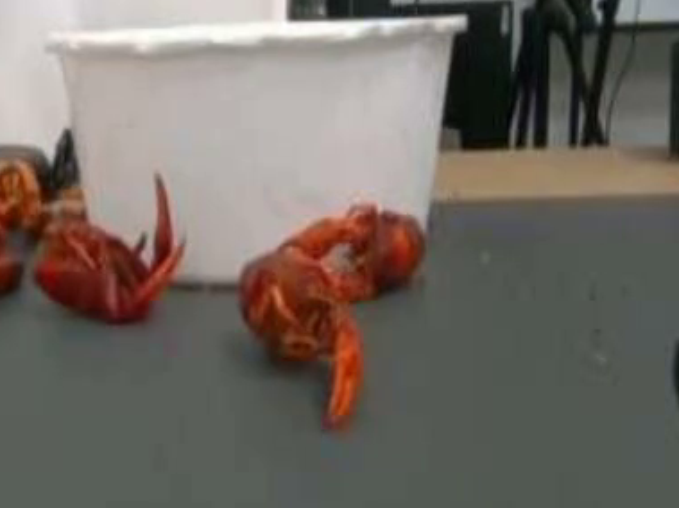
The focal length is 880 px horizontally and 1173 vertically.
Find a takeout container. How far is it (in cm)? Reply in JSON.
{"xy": [278, 124], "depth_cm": 38.8}
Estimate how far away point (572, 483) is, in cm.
23.9
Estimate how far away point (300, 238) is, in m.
0.393
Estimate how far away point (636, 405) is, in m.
0.281
